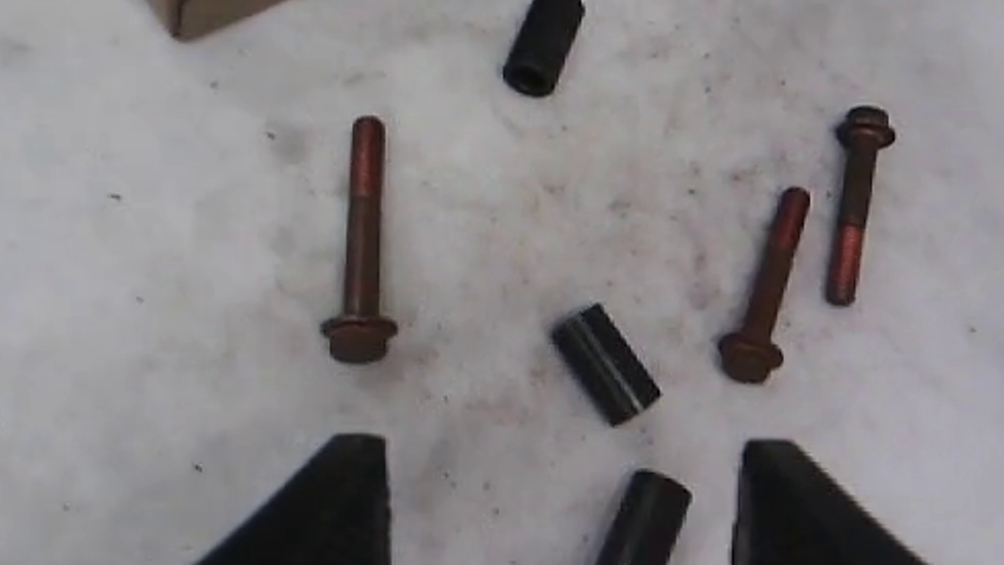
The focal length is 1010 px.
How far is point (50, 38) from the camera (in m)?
0.285
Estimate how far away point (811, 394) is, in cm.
32.6
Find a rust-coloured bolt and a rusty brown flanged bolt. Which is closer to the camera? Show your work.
Rust-coloured bolt: at (866, 130), depth ≈ 36.0 cm
Rusty brown flanged bolt: at (357, 337), depth ≈ 26.9 cm
Compare the depths: 26.9 < 36.0
Closer to the camera: rusty brown flanged bolt
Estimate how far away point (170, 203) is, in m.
0.279
